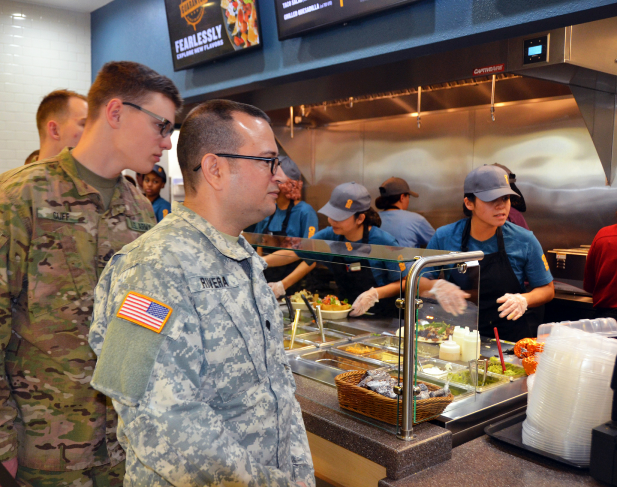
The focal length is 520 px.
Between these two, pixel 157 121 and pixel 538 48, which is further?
pixel 538 48

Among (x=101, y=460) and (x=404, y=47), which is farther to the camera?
(x=404, y=47)

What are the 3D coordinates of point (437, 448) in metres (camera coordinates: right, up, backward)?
(0.39, -0.62, -1.55)

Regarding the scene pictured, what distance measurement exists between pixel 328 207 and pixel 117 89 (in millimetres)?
1721

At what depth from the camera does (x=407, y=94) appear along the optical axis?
4.39 meters

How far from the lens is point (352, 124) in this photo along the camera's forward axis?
5.29 meters

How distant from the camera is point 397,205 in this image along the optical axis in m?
4.53

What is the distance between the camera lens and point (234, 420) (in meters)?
1.12

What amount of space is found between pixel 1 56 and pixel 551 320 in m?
5.55

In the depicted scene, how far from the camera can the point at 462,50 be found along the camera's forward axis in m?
2.83

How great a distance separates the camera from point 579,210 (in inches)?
154

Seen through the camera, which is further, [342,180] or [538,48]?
[342,180]

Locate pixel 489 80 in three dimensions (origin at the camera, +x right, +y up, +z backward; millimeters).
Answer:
(1323, 1190, -3783)

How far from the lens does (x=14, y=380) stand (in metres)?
1.57

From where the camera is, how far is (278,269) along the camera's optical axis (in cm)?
240

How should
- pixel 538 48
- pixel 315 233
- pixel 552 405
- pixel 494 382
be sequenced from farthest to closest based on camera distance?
pixel 315 233
pixel 538 48
pixel 494 382
pixel 552 405

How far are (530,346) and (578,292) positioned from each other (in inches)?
72.5

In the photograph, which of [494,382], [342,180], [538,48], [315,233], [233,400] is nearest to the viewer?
[233,400]

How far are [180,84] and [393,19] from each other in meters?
2.30

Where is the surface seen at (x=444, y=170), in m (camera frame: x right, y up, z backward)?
(1.22, 0.65, -4.65)

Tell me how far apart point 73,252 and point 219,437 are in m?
0.90

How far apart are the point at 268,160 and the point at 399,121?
12.8 feet

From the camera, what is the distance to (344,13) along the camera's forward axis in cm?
303
